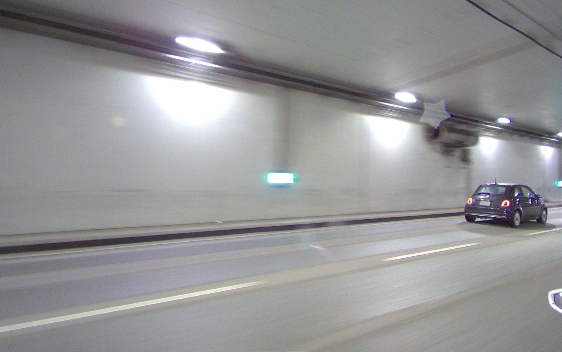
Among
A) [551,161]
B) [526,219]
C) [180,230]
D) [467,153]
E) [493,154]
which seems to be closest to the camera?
[180,230]

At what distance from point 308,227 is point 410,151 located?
24.5ft

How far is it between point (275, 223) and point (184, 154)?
130 inches

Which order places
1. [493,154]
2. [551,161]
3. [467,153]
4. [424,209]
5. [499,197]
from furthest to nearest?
[551,161]
[493,154]
[467,153]
[424,209]
[499,197]

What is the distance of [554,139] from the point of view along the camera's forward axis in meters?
22.1

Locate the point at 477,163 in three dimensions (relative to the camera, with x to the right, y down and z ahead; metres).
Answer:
(11.18, -0.80, 16.57)

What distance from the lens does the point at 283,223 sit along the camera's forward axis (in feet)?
28.6

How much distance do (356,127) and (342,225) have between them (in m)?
4.32

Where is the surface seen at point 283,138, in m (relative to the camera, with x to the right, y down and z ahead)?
(0.00, -1.30, 9.96)

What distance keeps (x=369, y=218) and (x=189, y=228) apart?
610cm

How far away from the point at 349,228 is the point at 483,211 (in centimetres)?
468

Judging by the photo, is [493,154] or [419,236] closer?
[419,236]

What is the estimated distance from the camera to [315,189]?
10.6 m

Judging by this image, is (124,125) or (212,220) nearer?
(124,125)

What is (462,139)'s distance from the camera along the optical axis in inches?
573

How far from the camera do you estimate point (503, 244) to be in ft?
22.5

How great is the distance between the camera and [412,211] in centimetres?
1226

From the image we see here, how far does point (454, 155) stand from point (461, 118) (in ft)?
6.82

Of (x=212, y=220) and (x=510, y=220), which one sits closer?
(x=212, y=220)

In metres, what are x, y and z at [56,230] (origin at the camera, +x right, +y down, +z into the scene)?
(-5.32, 1.17, 6.76)

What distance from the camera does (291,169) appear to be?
10176 millimetres

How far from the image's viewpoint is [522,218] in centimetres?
1135

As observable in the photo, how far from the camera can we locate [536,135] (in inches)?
794
